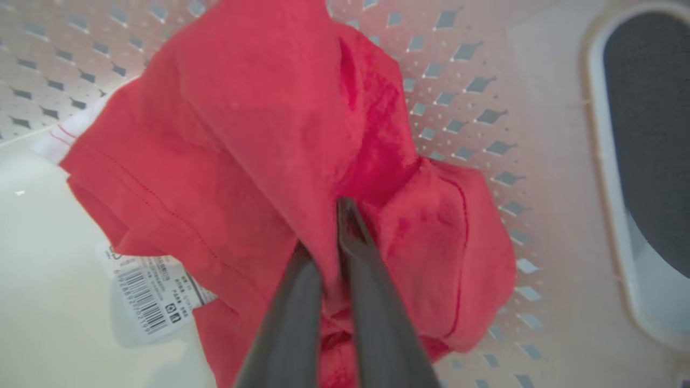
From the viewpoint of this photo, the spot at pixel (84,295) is 0.134 m away.
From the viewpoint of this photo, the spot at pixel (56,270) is 0.133 m away.
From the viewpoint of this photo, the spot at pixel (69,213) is 0.134 m away.
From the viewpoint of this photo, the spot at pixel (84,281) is 0.135 m away.
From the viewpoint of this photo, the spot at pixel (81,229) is 0.136 m away.
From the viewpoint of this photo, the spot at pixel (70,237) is 0.135 m away.
